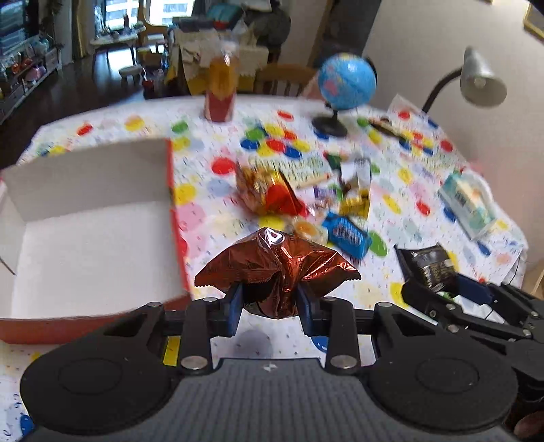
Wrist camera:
Depth comparison between the surface at (349, 251) and the surface at (457, 125): which is farther? Answer in a sentence.
The farther one is the surface at (457, 125).
Depth comparison between the surface at (269, 215) and the surface at (443, 174): which is farther? Answer in a sentence.
The farther one is the surface at (443, 174).
Depth comparison between the surface at (139, 119) and the surface at (236, 194): which is farther? Answer in a sentence.
The farther one is the surface at (139, 119).
For this image, determine the depth of the surface at (91, 68). (in m) Answer in a sentence.
That's 2.401 metres.
How far is the surface at (457, 125) away from the surface at (91, 68), in m? Tell me briefly.
Approximately 4.084 metres.
